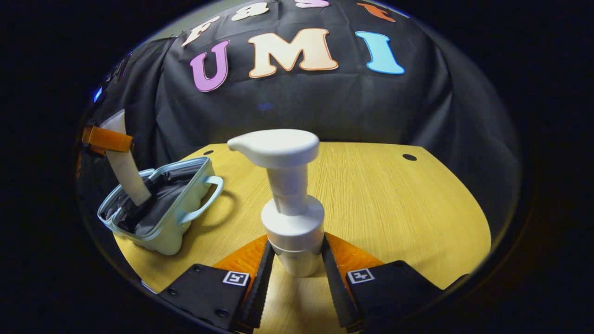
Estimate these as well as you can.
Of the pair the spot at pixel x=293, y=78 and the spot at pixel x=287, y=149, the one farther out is the spot at pixel x=293, y=78.
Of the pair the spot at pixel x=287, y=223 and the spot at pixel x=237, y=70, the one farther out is the spot at pixel x=237, y=70.
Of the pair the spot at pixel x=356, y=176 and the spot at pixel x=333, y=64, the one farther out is the spot at pixel x=333, y=64.
